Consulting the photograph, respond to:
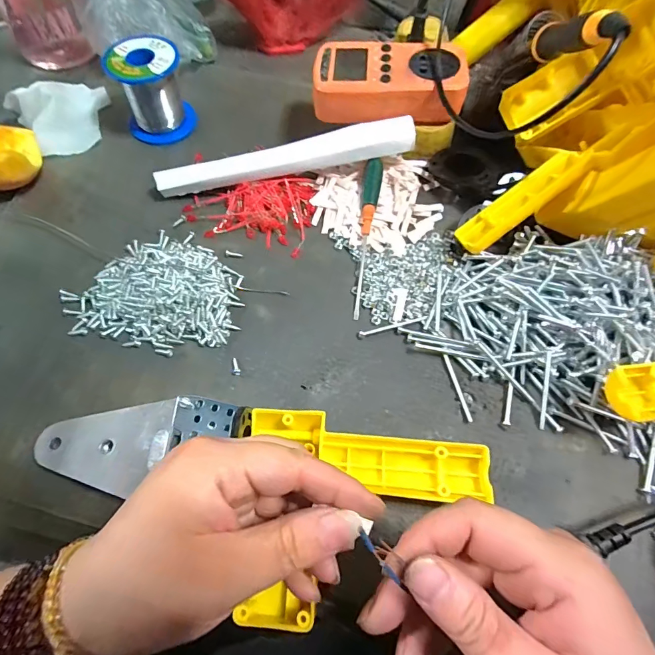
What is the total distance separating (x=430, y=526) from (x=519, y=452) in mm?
141

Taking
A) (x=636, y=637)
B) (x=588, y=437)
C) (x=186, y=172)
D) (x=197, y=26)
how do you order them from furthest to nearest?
(x=197, y=26), (x=186, y=172), (x=588, y=437), (x=636, y=637)

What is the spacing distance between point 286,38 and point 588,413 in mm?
480

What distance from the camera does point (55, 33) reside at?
15.47 inches

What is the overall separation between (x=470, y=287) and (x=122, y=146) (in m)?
0.355

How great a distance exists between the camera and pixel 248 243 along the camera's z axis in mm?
338

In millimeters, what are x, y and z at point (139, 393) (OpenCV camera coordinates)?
(-137, 48, 274)

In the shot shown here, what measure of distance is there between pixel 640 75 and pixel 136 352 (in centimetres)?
43.4

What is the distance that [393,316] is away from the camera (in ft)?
1.020

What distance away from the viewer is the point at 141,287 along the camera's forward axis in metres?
0.292

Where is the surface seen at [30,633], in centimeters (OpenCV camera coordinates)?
(-10.6, 10.9, 13.0)

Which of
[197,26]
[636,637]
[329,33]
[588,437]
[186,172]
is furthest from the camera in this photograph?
[329,33]

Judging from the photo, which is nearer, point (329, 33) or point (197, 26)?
point (197, 26)

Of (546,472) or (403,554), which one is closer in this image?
(403,554)

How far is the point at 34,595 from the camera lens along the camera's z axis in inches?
5.40

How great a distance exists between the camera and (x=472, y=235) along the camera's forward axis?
1.058 ft

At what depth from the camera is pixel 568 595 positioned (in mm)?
139

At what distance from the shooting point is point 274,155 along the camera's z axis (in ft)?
1.102

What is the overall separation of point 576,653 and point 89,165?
0.469 m

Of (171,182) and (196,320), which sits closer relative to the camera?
(196,320)

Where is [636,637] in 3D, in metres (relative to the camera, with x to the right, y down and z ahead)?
(0.107, 0.108, 0.141)

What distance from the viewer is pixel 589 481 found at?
0.272m

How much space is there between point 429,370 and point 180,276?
20.2 centimetres
